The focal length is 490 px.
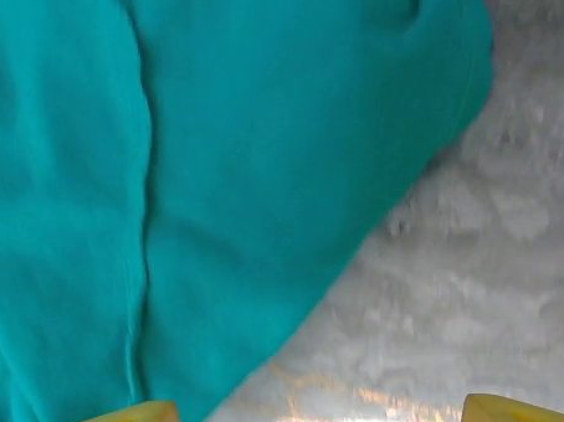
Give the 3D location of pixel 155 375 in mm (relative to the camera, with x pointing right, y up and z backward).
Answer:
(-41, -54, -159)

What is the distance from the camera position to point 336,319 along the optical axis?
6.31 inches

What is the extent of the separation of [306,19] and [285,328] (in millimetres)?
93

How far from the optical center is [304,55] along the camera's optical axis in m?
0.141

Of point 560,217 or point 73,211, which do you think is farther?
point 73,211

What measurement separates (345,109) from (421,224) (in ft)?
0.134

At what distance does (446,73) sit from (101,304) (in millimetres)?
130

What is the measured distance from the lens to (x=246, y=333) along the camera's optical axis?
0.154m

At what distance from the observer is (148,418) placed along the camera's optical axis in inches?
3.21

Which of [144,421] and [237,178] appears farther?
[237,178]

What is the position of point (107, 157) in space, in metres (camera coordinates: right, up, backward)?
(-0.058, 0.018, -0.166)

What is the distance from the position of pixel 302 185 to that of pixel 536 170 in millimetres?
65

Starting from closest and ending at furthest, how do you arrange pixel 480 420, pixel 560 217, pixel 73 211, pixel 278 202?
1. pixel 480 420
2. pixel 560 217
3. pixel 278 202
4. pixel 73 211

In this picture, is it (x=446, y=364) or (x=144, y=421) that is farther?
(x=446, y=364)

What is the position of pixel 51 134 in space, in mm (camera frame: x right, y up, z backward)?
(-78, 26, -171)

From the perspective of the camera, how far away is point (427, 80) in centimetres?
13.3

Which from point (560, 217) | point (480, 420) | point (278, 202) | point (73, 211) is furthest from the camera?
point (73, 211)

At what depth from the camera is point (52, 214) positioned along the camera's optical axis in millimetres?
169

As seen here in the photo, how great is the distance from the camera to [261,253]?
15.0 cm

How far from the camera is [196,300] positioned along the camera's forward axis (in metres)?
0.156

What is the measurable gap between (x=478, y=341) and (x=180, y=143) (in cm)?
11.0

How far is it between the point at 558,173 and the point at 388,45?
5.8 cm

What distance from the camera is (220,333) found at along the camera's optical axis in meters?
0.155
